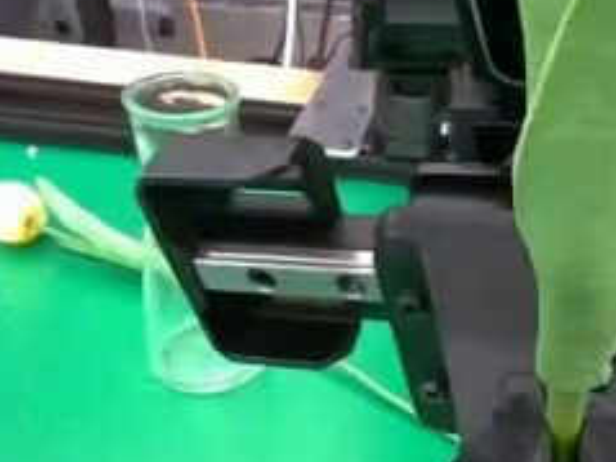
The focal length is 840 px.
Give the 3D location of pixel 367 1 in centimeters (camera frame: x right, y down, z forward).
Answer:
(3.9, -14.1, 52.8)

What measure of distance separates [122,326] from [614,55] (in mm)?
414

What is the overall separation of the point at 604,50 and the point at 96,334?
0.41 m

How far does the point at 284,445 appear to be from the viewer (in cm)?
39.1

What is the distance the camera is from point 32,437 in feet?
1.32

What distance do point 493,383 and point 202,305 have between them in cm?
7.0

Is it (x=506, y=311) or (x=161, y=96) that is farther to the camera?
(x=161, y=96)

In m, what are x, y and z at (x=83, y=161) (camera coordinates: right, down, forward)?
(-0.148, -0.046, 0.617)

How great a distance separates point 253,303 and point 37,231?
1.229 ft

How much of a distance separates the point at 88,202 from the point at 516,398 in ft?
1.64

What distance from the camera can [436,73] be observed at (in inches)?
21.08

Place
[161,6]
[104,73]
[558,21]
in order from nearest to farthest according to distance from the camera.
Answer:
[558,21], [104,73], [161,6]

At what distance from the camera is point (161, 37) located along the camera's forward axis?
2702 millimetres

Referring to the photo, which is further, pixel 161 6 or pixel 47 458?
pixel 161 6

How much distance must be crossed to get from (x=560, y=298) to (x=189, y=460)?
1.055 feet

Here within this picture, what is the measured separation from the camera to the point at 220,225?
0.572 feet

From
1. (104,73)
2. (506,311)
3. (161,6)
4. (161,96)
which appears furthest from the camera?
(161,6)

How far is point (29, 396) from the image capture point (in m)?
0.43

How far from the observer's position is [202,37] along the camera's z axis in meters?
2.71

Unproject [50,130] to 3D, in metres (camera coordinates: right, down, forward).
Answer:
(-0.172, -0.068, 0.630)

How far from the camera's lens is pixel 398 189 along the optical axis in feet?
1.87

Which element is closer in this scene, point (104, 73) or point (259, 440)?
point (259, 440)

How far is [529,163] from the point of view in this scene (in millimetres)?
84
